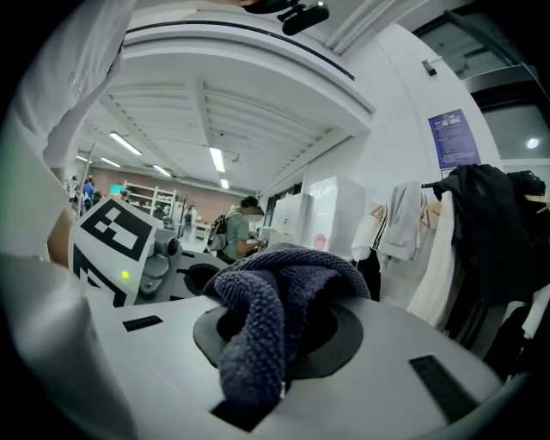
For this image, is the spot at 398,253 less than 32 cm away from the camera? Answer yes or no. -> no
What's nearer the camera in this picture, the spot at 291,154 or the spot at 360,116? -> the spot at 360,116
The spot at 323,182 and the spot at 375,222: which one is nearer to the camera? -> the spot at 375,222
the depth at the spot at 386,298? -> 68.5 cm
